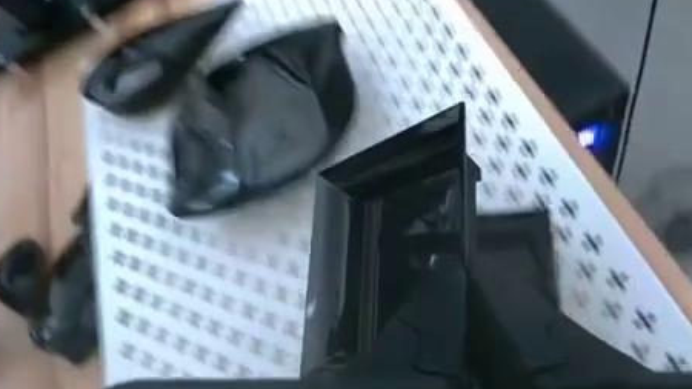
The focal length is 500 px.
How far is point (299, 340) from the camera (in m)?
0.198
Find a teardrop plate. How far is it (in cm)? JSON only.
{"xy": [160, 57], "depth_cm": 26.4}
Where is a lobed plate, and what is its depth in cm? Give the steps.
Location: (260, 109)
Edge pixels: (173, 164), (351, 75)
Apparent size = sqrt((351 - 173)**2 + (164 - 75)**2) = 199 px
True size ~ 8.8 cm
Distance = focal length * true size / apparent size = 500 * 8.8 / 199 = 22.1 cm
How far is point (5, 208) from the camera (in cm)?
46.6
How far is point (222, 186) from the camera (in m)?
0.209
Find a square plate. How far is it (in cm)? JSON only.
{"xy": [392, 240], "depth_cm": 14.1}
